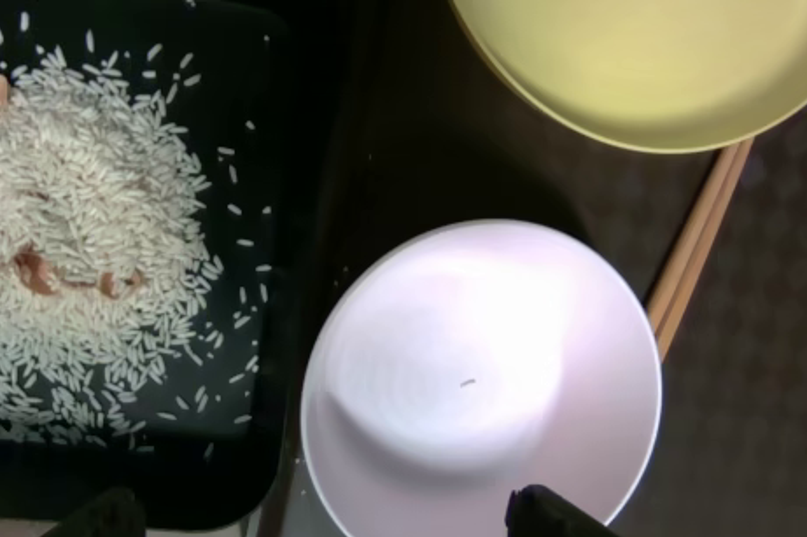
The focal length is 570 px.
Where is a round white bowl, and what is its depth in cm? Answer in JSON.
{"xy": [484, 382], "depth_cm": 22.5}
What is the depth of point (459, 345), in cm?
22.1
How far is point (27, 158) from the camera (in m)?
0.192
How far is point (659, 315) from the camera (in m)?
0.231
